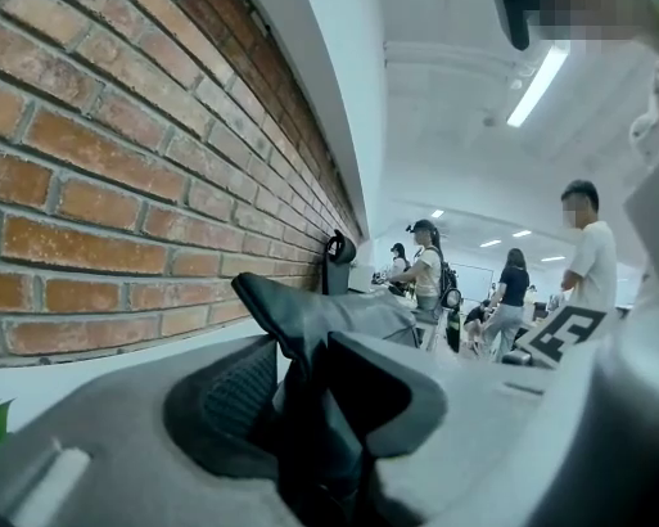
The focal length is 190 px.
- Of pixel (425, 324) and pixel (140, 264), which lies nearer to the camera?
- Of pixel (425, 324) and pixel (140, 264), the one in front from the camera's view is pixel (140, 264).
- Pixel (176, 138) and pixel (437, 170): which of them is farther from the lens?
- Between pixel (176, 138) and pixel (437, 170), the greater distance from the camera belongs to pixel (437, 170).
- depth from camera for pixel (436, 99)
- The distance between the lens and pixel (436, 99) is 176 centimeters.
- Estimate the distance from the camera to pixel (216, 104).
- From the lens, pixel (216, 104) is about 24 centimeters away.
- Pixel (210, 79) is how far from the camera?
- From the look of it, pixel (210, 79) is 20 centimeters from the camera.
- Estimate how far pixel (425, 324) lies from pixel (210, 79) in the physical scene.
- The estimated distance from pixel (425, 324) to pixel (210, 79) is 155 centimeters.
